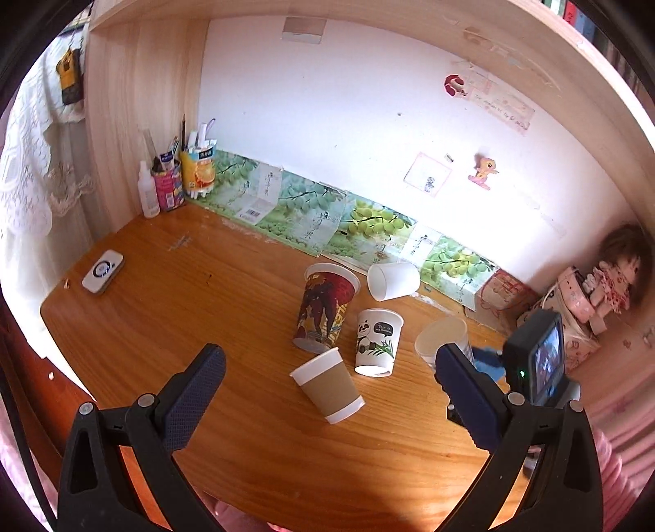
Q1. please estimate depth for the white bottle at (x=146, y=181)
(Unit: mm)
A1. From where the picture was taken, the white bottle at (x=146, y=181) is about 398mm away.

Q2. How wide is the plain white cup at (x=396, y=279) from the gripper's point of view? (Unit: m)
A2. The width of the plain white cup at (x=396, y=279) is 0.06m.

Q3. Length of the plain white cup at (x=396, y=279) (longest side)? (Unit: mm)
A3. At full length, the plain white cup at (x=396, y=279) measures close to 101mm.

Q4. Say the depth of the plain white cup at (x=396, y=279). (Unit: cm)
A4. The distance between the lens and the plain white cup at (x=396, y=279) is 43cm.

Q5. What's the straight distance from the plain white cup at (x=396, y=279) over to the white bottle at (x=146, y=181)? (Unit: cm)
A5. A string stretched from the plain white cup at (x=396, y=279) to the white bottle at (x=146, y=181) would measure 54cm.

